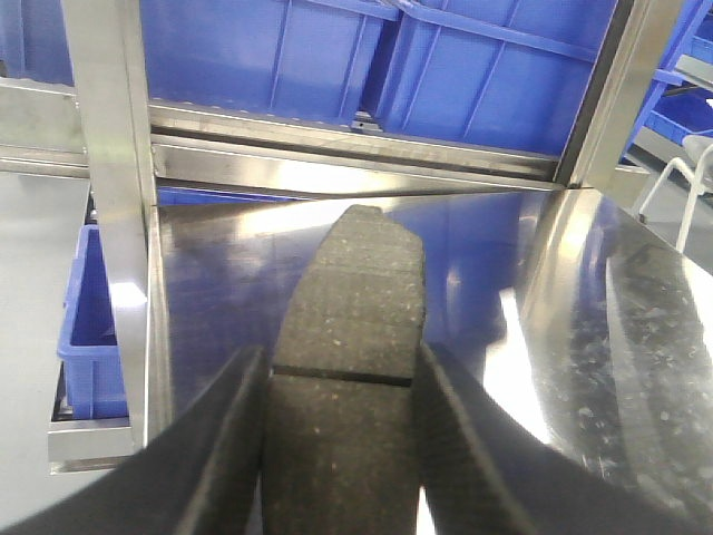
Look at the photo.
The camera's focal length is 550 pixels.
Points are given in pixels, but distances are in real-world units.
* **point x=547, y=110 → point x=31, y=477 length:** 125.0cm
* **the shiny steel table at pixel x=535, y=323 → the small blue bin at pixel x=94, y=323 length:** 74.3cm
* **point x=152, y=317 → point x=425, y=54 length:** 48.2cm
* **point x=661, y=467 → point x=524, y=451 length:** 40.6cm
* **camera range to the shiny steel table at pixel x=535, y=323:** 52.2cm
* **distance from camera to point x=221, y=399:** 9.1cm
